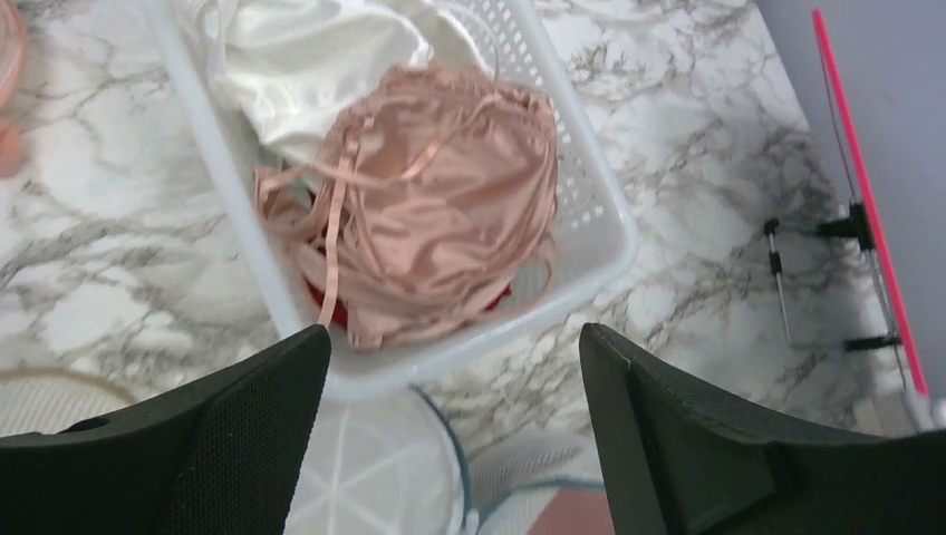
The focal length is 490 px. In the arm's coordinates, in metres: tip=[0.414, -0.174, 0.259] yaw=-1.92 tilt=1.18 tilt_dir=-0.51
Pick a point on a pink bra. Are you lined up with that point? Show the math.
Pink bra: pixel (428, 217)
Where the gripper would land, going straight down: (371, 369)
Offset right in the image ≈ 0.032 m
Offset up in the image ≈ 0.099 m
Image right, in the arm's axes = (cos(yaw), sin(yaw)) = (cos(-1.92), sin(-1.92)) = (-0.342, -0.940)
Image up, in the arm's axes = (-sin(yaw), cos(yaw)) = (0.940, -0.342)
Move = offset right × image right + offset up × image up = 0.032 × (-0.342, -0.940) + 0.099 × (0.940, -0.342) = (0.082, -0.064) m
New position = tip + move = (0.414, -0.174) + (0.082, -0.064) = (0.496, -0.238) m
Distance to move = √(0.082² + (-0.064)²) = 0.104 m
Lined up (within 0.02 m)? 0.104 ≥ 0.02, so no
